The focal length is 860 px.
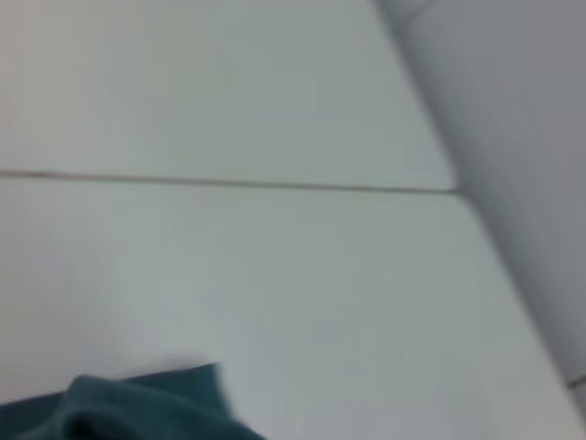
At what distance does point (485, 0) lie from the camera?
81.0 centimetres

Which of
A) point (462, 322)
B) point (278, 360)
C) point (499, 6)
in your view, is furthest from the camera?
point (499, 6)

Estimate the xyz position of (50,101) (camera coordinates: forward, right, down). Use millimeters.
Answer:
(478, -135, -66)

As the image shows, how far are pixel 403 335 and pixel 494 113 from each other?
0.287 metres

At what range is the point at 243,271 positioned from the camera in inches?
20.66

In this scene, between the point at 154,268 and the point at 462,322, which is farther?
the point at 462,322

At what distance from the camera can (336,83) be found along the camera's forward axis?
72.7 cm

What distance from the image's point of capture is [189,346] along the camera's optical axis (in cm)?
46.2

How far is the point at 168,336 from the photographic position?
0.455 metres

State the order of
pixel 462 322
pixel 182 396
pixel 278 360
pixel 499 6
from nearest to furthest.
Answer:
pixel 182 396, pixel 278 360, pixel 462 322, pixel 499 6

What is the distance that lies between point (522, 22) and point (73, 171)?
18.88 inches

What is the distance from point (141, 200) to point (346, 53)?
334mm

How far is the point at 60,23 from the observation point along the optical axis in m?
0.518

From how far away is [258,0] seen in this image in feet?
2.304

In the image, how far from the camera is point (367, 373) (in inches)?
22.03

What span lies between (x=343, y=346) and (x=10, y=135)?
0.805ft

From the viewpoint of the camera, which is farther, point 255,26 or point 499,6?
point 499,6

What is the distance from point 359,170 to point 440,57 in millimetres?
213

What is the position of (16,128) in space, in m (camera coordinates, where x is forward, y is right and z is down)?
(0.451, -0.146, -0.048)

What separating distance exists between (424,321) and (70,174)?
297 mm

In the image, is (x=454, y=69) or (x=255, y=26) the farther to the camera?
(x=454, y=69)

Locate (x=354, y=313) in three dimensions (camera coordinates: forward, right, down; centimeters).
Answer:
(58.4, 4.1, 6.3)

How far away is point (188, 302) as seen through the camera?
1.568ft
